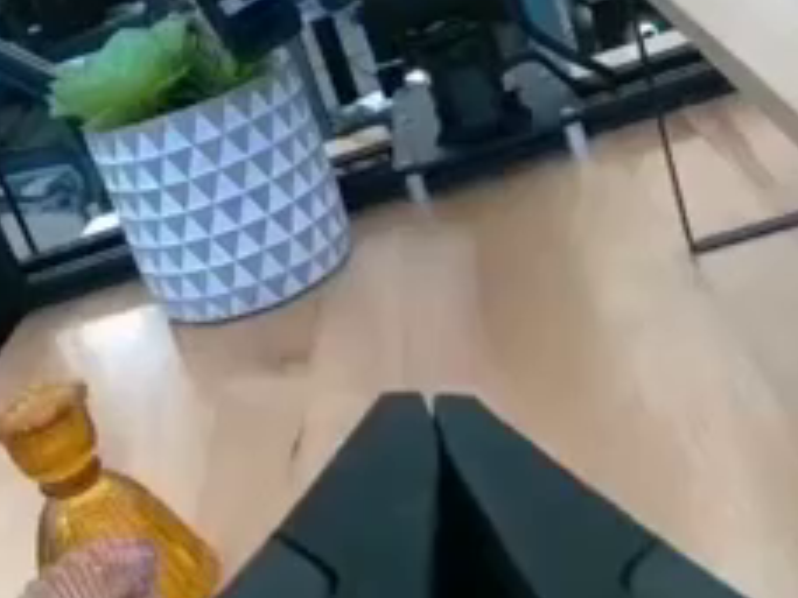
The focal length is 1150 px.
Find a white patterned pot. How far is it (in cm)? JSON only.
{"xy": [215, 173], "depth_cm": 62.4}
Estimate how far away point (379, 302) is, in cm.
61.0
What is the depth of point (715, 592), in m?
0.069
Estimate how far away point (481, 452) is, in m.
0.091
